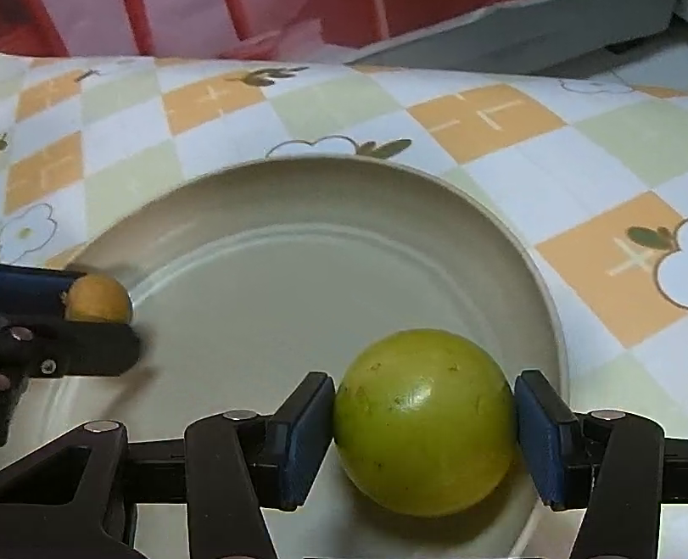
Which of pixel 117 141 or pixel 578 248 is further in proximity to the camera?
pixel 117 141

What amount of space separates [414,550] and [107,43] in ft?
2.573

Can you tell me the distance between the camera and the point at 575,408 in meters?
0.178

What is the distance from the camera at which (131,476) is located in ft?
0.301

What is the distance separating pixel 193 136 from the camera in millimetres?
325

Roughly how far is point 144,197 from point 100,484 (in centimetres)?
24.3

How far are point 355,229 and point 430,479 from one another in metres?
0.121

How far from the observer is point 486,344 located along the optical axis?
187mm

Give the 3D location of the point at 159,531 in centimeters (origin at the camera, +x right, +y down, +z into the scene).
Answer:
(-5.7, 7.6, 17.6)

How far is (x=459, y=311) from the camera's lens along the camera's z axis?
198 mm

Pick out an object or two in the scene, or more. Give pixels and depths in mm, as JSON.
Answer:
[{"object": "round yellow-green fruit", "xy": [424, 422], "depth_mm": 127}]

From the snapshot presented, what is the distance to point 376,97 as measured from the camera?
0.311 meters

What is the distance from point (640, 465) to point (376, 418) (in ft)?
0.210

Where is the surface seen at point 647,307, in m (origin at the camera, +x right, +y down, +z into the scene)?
(0.100, 0.010, 0.193)

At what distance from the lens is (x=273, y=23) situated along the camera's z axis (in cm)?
81.2

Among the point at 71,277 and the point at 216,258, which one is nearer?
the point at 71,277

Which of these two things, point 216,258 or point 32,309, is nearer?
point 32,309

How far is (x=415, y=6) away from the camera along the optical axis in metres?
0.851
